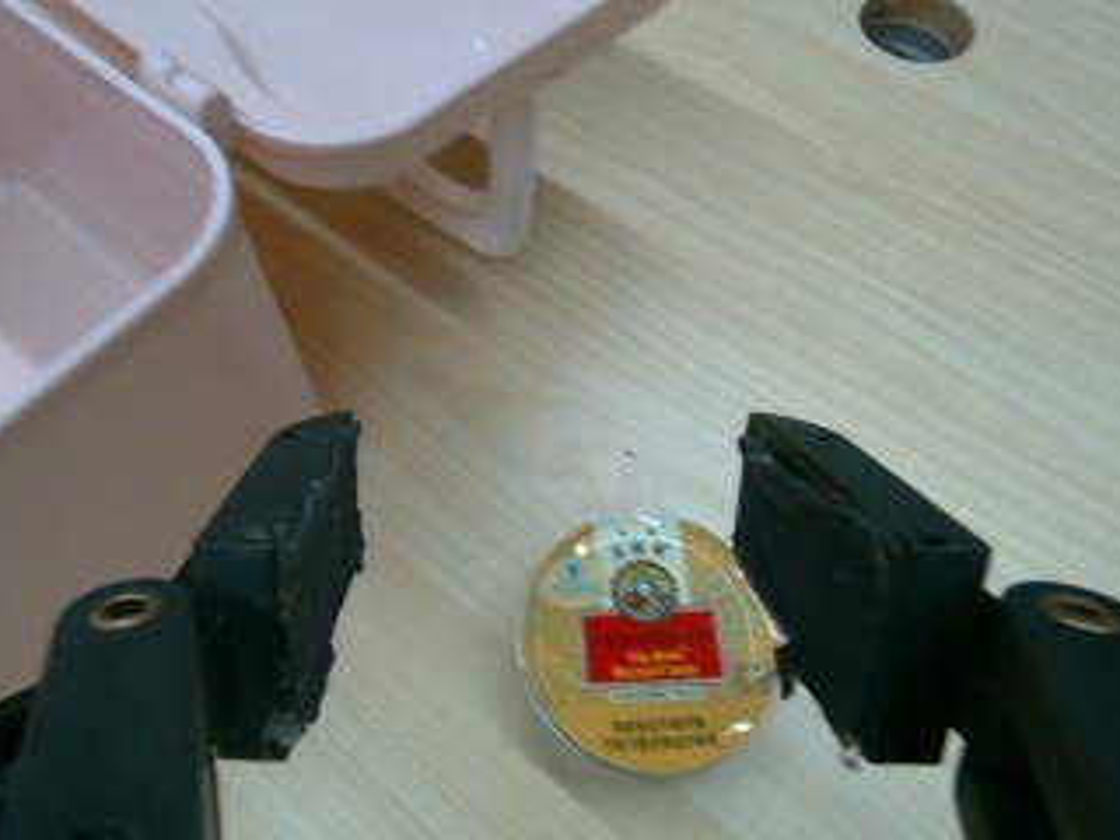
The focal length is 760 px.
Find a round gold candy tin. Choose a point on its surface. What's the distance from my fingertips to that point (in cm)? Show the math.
Where the fingertips would meet: at (541, 477), depth ≈ 11.2 cm
Round gold candy tin: at (645, 635), depth ≈ 20.7 cm
Ahead = object depth - fingertip depth = 20.7 - 11.2 = 9.5 cm
Right of the fingertips ≈ 3.6 cm
Down from the fingertips ≈ 5.0 cm
Distance = sqrt(ahead^2 + right^2 + down^2) = sqrt(9.5^2 + 3.6^2 + 5.0^2) = 11.3 cm
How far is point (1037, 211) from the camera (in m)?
0.291
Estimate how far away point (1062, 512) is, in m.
0.240
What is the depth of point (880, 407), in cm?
25.8
